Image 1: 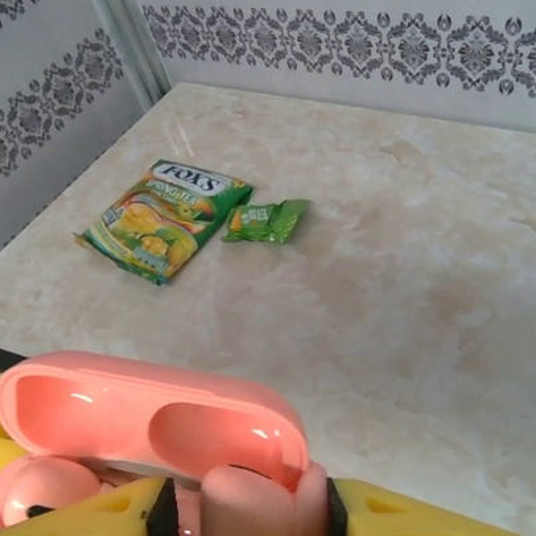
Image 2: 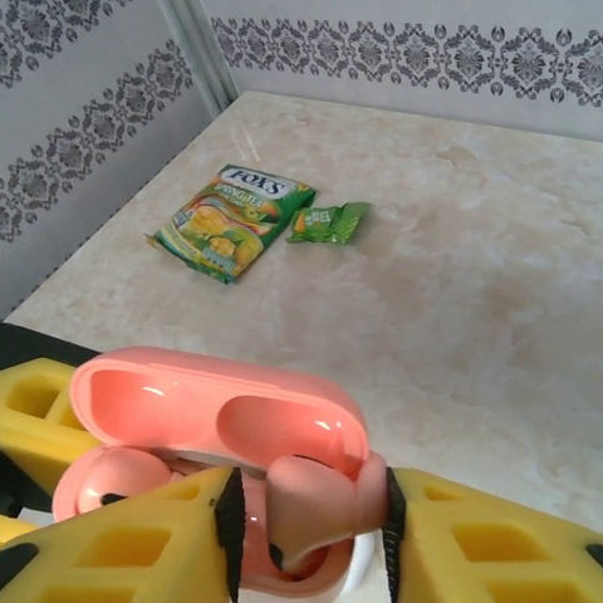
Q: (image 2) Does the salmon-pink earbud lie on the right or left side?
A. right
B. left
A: B. left
